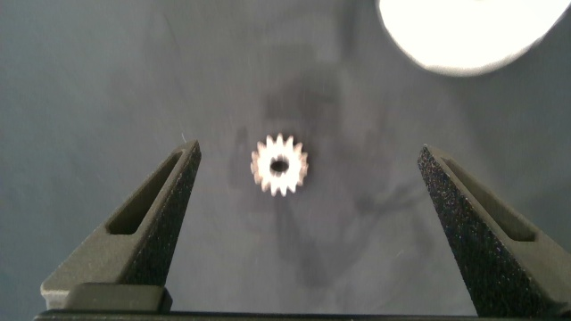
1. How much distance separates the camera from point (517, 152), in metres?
From where the picture was taken, point (517, 152) is about 0.245 m away.
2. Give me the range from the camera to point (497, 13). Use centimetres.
From the viewpoint of this photo, point (497, 13) is 21.9 cm away.
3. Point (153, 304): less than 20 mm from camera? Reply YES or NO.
NO
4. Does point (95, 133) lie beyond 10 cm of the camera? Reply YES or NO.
YES
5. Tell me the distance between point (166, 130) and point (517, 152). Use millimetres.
The segment joining point (166, 130) and point (517, 152) has a length of 299 mm.
